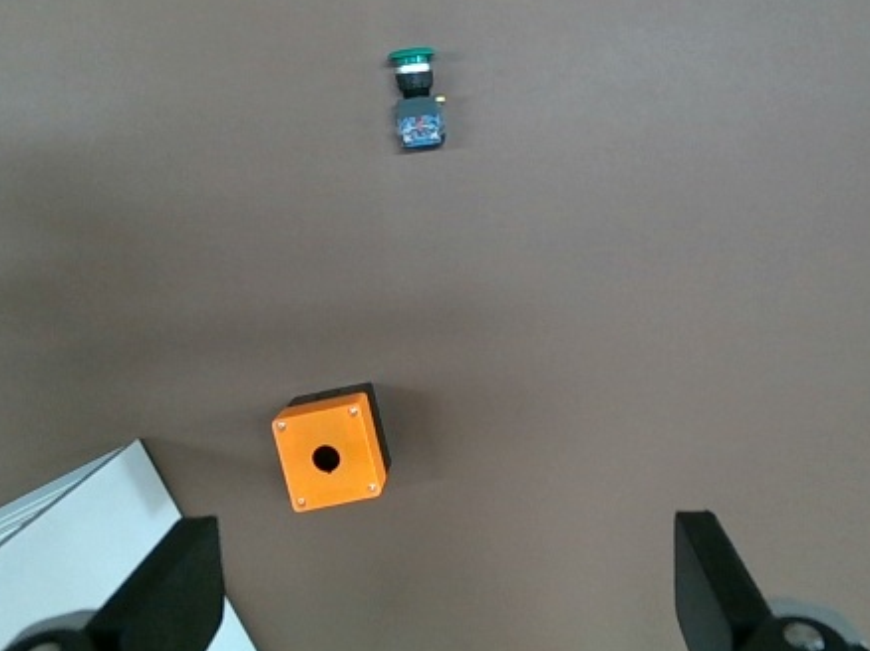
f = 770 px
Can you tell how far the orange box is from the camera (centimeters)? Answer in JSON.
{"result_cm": 59.9}
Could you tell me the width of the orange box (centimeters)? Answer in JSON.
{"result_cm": 8.0}
